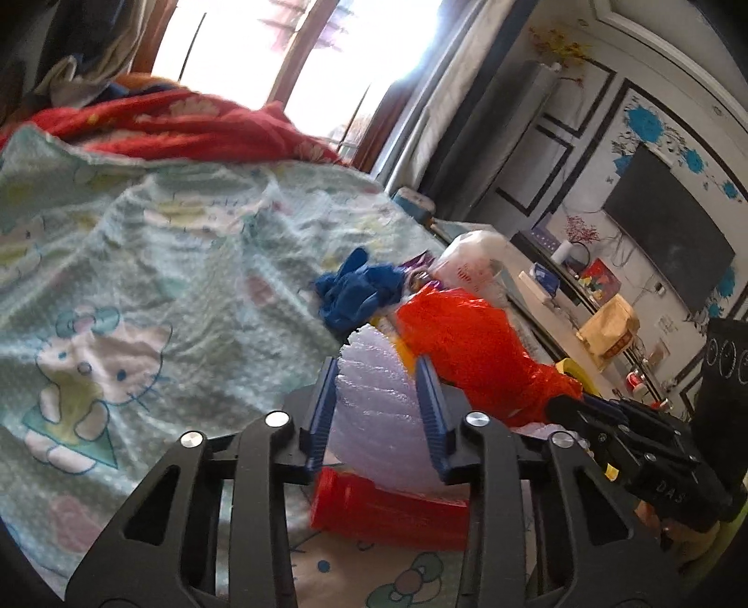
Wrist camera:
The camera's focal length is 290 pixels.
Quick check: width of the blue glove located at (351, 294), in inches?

2.6

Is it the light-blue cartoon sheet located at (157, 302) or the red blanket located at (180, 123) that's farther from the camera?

red blanket

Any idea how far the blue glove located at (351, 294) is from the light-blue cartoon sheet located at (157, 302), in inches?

5.5

